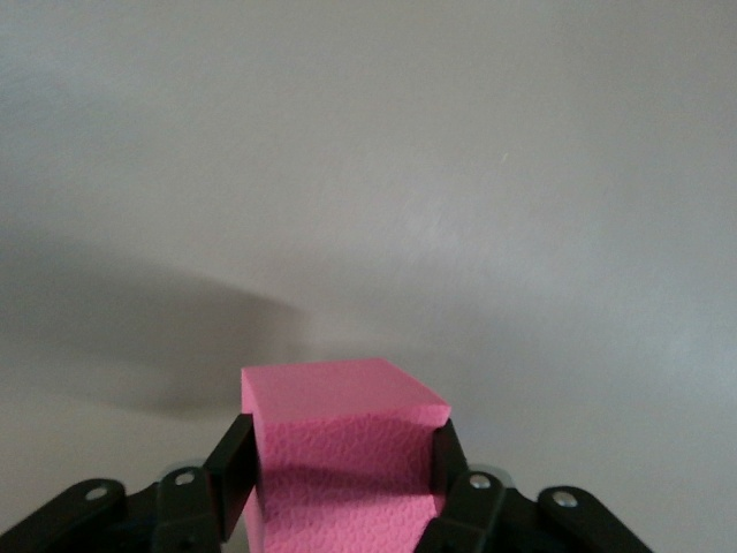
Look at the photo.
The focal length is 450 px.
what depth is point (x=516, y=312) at about 281 mm
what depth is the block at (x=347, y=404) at about 136 mm
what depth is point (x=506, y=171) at about 261 mm
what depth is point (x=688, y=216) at about 305 mm
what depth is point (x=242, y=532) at about 256 mm
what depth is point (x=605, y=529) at about 95 mm
